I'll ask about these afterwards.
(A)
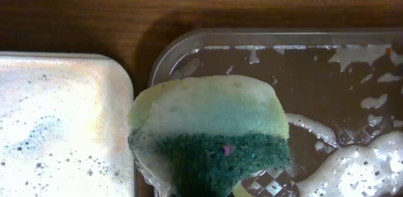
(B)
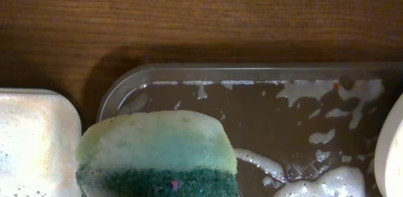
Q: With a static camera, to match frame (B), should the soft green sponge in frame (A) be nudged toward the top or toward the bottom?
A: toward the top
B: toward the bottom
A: B
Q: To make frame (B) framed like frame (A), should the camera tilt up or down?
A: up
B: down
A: B
